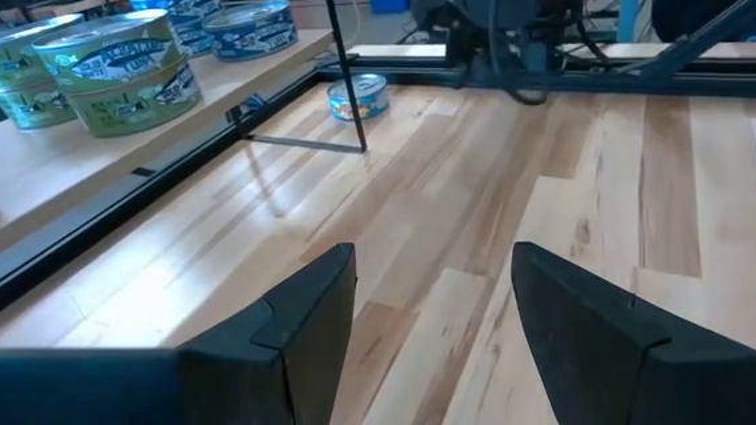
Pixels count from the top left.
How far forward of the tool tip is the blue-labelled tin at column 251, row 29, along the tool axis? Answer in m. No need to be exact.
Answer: 0.31 m
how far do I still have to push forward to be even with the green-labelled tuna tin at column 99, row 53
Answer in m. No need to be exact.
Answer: 0.18 m
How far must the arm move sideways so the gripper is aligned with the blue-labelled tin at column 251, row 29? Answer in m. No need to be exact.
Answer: left 0.14 m
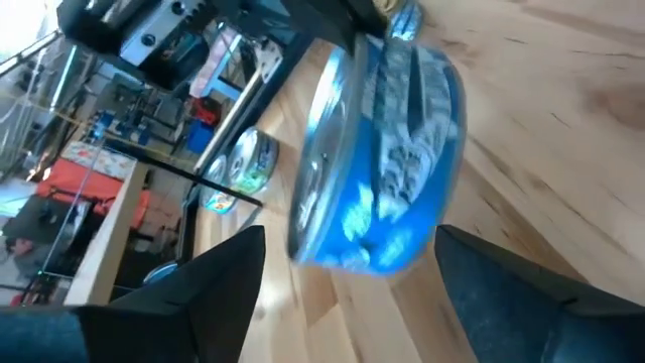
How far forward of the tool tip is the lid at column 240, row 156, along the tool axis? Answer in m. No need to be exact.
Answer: 0.33 m
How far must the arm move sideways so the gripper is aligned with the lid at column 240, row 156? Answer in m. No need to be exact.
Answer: left 0.13 m
